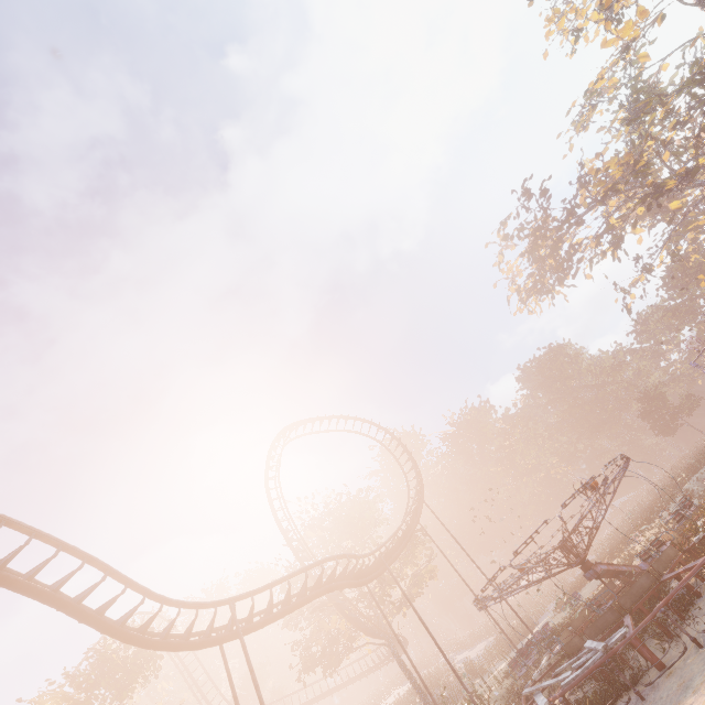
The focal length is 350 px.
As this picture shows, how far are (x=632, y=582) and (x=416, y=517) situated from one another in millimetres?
14569

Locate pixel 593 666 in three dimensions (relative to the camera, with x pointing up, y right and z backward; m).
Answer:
(-9.44, 7.22, -10.58)

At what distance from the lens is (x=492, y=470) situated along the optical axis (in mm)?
73750

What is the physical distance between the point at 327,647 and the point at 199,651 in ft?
151

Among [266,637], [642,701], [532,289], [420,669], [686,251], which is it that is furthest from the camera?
[266,637]

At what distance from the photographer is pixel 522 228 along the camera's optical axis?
105 feet

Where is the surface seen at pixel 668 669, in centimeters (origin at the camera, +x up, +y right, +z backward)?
(-811, 808, -902)

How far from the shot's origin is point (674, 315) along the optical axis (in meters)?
54.8

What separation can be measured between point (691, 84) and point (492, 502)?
66.4 metres

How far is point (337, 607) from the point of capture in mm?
28797

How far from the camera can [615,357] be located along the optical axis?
60469 millimetres

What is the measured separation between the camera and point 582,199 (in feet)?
112

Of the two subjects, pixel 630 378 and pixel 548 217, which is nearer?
pixel 548 217

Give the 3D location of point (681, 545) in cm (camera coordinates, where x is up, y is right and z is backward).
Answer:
(-707, 1202, -1288)

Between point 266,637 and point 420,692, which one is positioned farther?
point 266,637

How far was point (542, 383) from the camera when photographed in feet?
220

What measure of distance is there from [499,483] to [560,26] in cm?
6923

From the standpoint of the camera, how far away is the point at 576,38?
122 ft

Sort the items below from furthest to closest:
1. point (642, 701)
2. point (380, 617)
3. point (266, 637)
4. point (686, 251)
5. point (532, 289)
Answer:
point (266, 637) > point (686, 251) > point (532, 289) > point (380, 617) > point (642, 701)

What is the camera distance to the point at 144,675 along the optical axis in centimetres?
2569

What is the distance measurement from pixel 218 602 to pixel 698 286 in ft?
222

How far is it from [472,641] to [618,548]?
30275 millimetres

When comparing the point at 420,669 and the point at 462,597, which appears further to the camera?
the point at 462,597
